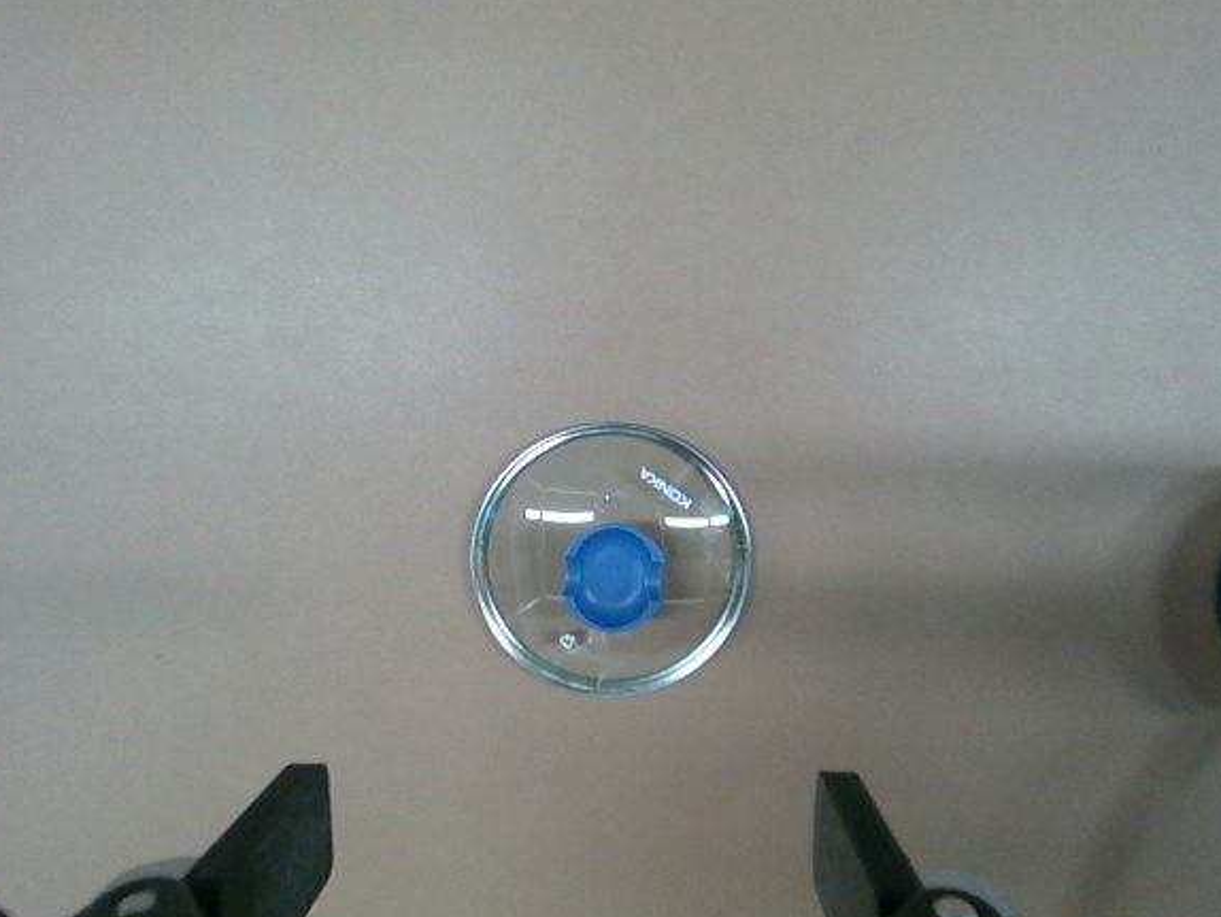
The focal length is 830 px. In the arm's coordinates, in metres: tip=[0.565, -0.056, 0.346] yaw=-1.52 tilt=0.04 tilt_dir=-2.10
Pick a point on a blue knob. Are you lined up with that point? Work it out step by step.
Blue knob: at (611, 588)
Spot straight below the gripper: (590, 561)
Error right in the picture ~ 0.011 m
Error up in the picture ~ -0.015 m
Picture right, in the arm's axes = (cos(yaw), sin(yaw)) = (cos(-1.52), sin(-1.52)) = (0.051, -0.999)
Picture up, in the arm's axes = (-sin(yaw), cos(yaw)) = (0.999, 0.051)
Move = error right * picture right + error up * picture up = 0.011 * (0.051, -0.999) + (-0.015) * (0.999, 0.051) = (-0.014, -0.012) m
Goal = tip + move = (0.565, -0.056) + (-0.014, -0.012) = (0.551, -0.068) m
Distance to move = sqrt((-0.014)**2 + (-0.012)**2) = 0.018 m
Lined up (within 0.02 m)? 0.018 < 0.02, so yes
